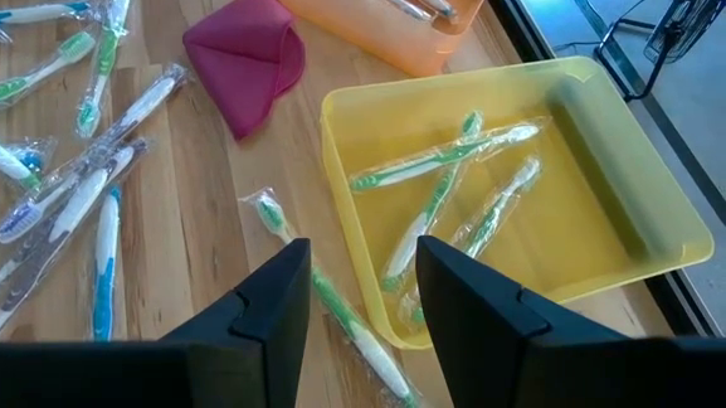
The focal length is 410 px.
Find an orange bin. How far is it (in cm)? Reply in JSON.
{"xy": [412, 43], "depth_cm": 37.2}
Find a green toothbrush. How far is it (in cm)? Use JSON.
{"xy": [383, 364], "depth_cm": 27.7}
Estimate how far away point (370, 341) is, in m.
0.282
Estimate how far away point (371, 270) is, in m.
0.251
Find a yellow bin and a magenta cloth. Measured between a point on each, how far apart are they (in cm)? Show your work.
Yellow bin: pixel (604, 227), depth ≈ 35.5 cm
Magenta cloth: pixel (243, 44), depth ≈ 36.5 cm
Offset in the image plane ≈ 35.8 cm
Depth offset = 36.5 − 35.5 = 1.0 cm
Total distance = √(offset in the image plane² + depth offset²) = √(35.8² + 1.0²) = 35.8 cm
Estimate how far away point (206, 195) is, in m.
0.321
